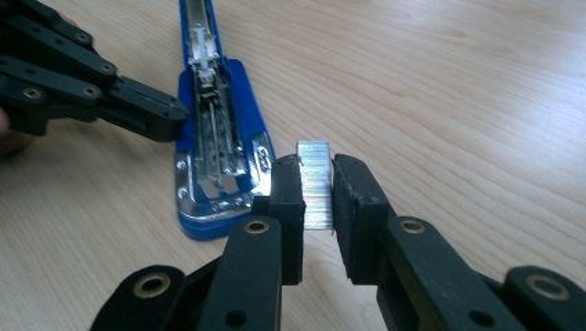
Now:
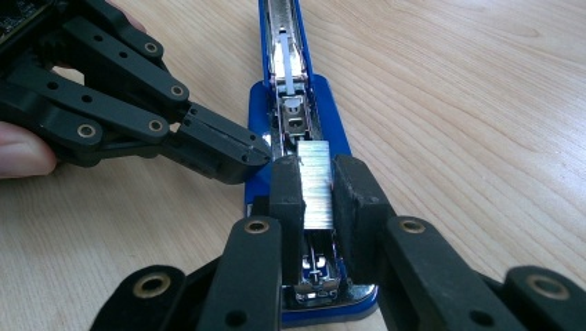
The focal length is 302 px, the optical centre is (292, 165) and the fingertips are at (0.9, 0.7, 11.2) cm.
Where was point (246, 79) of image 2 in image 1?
[177, 70]
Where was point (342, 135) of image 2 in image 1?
[252, 100]
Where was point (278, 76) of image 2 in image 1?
[195, 58]
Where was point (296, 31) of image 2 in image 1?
[209, 24]
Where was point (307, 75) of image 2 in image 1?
[218, 54]
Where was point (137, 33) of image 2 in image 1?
[69, 27]
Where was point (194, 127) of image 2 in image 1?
[122, 92]
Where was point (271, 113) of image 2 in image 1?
[194, 90]
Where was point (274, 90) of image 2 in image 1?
[192, 69]
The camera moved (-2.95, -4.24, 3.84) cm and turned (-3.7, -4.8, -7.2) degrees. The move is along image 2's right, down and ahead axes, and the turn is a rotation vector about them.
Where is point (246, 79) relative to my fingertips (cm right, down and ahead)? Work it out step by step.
In image 1: (177, 70)
Lens distortion: small
With the camera's turn undone = (177, 70) rotated by (3.7, 4.8, 7.2) degrees = (217, 39)
Shift in y = 39 - 79 = -40 px
Pixels from centre = 39 - 165 = -126 px
Depth = (focal length * move down - pixels from centre * move ahead) / shift = (302 * (-4.24) - (-126) * 3.84) / (-40) = (-1280.48 - (-483.84)) / (-40) = -796.64 / (-40) = 19.9 cm
Right of the camera = (x - centre x) * depth / focal length = (246 - 292) * 19.9 / 302 = -3.0 cm
Down from the camera = (y - centre y) * depth / focal length = (79 - 165) * 19.9 / 302 = -5.7 cm
Offset = (right, down, depth) - fingertips = (-3.0, -5.7, 19.9) - (0.9, 0.7, 11.2) = (-3.9, -6.4, 8.7) cm
Between the fingers? no
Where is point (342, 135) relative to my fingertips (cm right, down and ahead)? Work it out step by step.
In image 1: (252, 100)
Lens distortion: small
With the camera's turn undone = (252, 100) rotated by (3.7, 4.8, 7.2) degrees = (287, 77)
Shift in y = 77 - 135 = -58 px
Pixels from centre = 77 - 165 = -88 px
Depth = (focal length * move down - pixels from centre * move ahead) / shift = (302 * (-4.24) - (-88) * 3.84) / (-58) = (-1280.48 - (-337.92)) / (-58) = -942.56 / (-58) = 16.3 cm
Right of the camera = (x - centre x) * depth / focal length = (342 - 292) * 16.3 / 302 = 2.7 cm
Down from the camera = (y - centre y) * depth / focal length = (135 - 165) * 16.3 / 302 = -1.6 cm
Offset = (right, down, depth) - fingertips = (2.7, -1.6, 16.3) - (0.9, 0.7, 11.2) = (1.8, -2.3, 5.1) cm
Between the fingers? no
